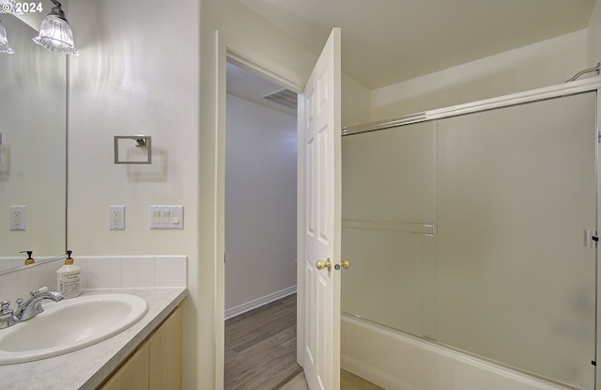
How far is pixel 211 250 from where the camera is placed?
126cm

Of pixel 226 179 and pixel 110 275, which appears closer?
pixel 110 275

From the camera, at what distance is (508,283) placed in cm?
145

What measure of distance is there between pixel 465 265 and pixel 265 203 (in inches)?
80.7

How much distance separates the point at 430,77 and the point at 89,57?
2.44 meters

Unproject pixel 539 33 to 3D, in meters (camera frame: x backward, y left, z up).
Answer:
(-1.63, -1.59, 1.08)

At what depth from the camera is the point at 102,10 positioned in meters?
1.18

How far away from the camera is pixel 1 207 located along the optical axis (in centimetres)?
92

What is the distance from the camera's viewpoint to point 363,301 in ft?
6.38

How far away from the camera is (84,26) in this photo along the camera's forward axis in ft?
3.87

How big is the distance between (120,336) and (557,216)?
205 cm

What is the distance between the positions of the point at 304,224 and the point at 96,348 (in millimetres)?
1282

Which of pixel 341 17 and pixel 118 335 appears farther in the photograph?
pixel 341 17

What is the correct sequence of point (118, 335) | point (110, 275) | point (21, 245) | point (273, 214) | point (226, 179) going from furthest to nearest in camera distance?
1. point (273, 214)
2. point (226, 179)
3. point (110, 275)
4. point (21, 245)
5. point (118, 335)

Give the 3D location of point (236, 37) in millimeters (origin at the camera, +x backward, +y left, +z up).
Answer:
(-1374, 361, 885)

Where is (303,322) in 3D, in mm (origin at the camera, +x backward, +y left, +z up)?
(-1790, -24, -934)

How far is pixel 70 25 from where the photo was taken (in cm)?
118

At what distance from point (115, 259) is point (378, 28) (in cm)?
204

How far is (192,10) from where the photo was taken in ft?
3.99

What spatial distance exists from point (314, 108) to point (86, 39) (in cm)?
119

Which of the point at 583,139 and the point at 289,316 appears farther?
the point at 289,316

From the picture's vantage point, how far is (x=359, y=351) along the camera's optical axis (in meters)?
1.83

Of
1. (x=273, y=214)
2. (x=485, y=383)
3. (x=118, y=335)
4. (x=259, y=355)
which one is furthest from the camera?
(x=273, y=214)
